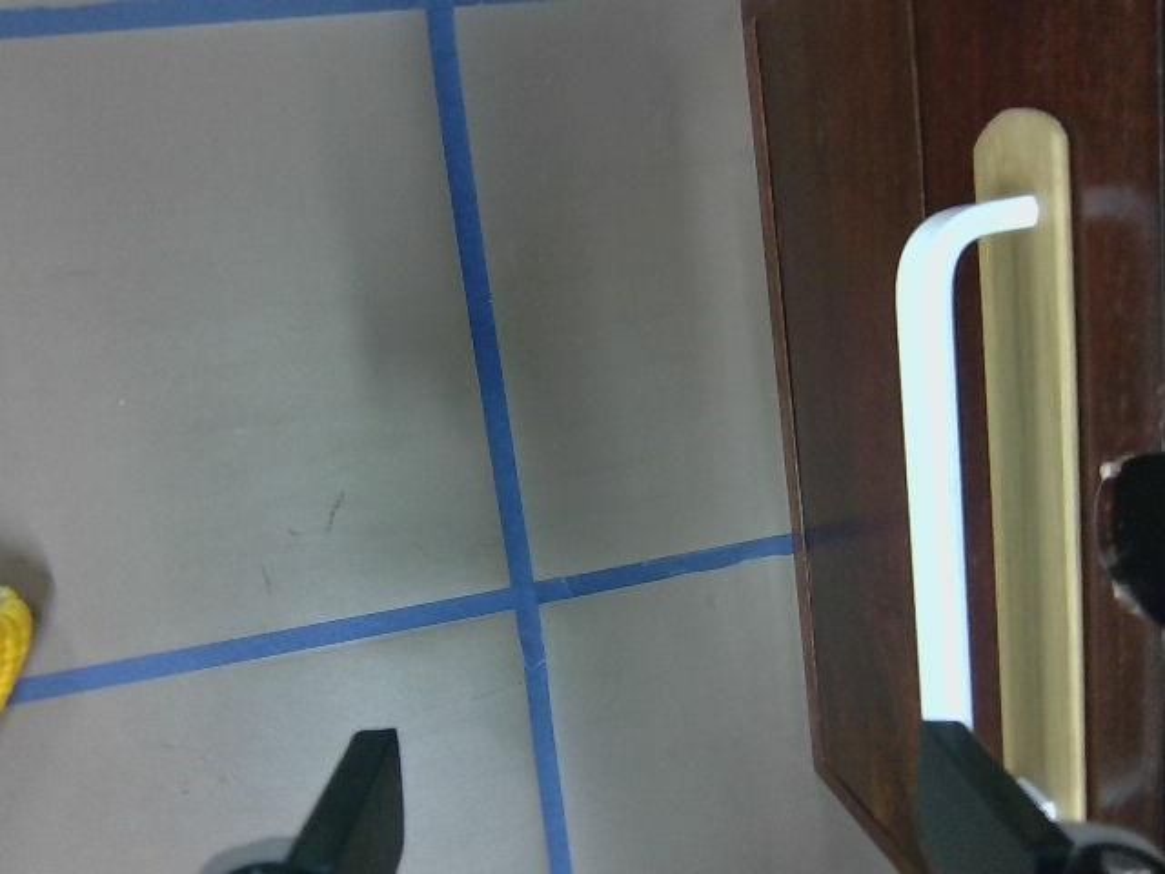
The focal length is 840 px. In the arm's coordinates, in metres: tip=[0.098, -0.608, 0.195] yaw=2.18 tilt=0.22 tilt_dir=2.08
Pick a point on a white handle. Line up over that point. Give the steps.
White handle: at (932, 250)
Spot straight below the gripper: (517, 518)
Offset right in the image ≈ 0.078 m
Offset up in the image ≈ 0.094 m
Image right, in the arm's axes = (cos(yaw), sin(yaw)) = (cos(2.18), sin(2.18)) = (-0.572, 0.820)
Image up, in the arm's axes = (-sin(yaw), cos(yaw)) = (-0.820, -0.572)
Move = offset right × image right + offset up × image up = 0.078 × (-0.572, 0.820) + 0.094 × (-0.820, -0.572) = (-0.122, 0.010) m
New position = tip + move = (0.098, -0.608) + (-0.122, 0.010) = (-0.024, -0.598) m
Length of the move = √((-0.122)² + 0.010²) = 0.122 m
Lined up before moving (within 0.02 m)? 0.122 ≥ 0.02, so no
